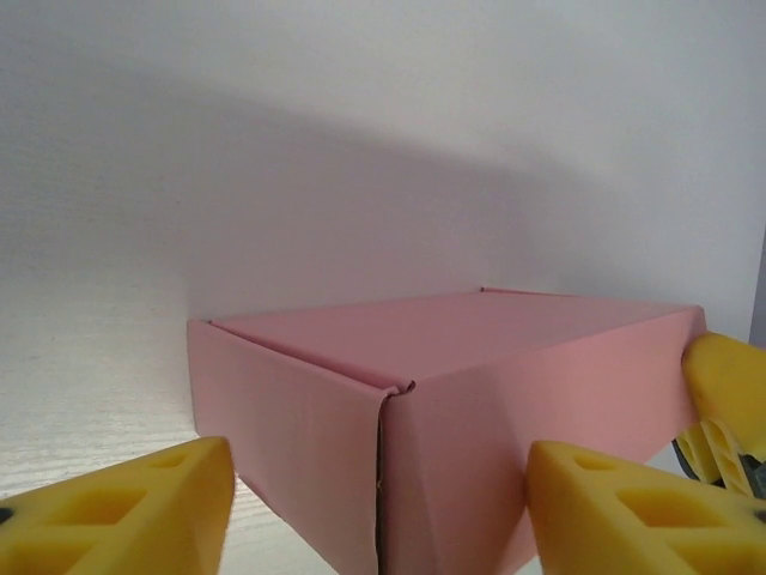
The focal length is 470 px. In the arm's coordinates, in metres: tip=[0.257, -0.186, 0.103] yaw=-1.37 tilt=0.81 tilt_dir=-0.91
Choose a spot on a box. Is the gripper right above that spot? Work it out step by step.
Box: at (479, 397)
Spot straight below the gripper: (388, 461)
Offset right in the image ≈ 0.013 m
Offset up in the image ≈ 0.014 m
Image right, in the arm's axes = (cos(yaw), sin(yaw)) = (cos(-1.37), sin(-1.37)) = (0.199, -0.980)
Image up, in the arm's axes = (-sin(yaw), cos(yaw)) = (0.980, 0.199)
Move = offset right × image right + offset up × image up = 0.013 × (0.199, -0.980) + 0.014 × (0.980, 0.199) = (0.016, -0.010) m
New position = tip + move = (0.257, -0.186) + (0.016, -0.010) = (0.273, -0.196) m
Length of the move = √(0.016² + (-0.010)²) = 0.019 m
Lined up (within 0.02 m)? 0.019 < 0.02, so yes
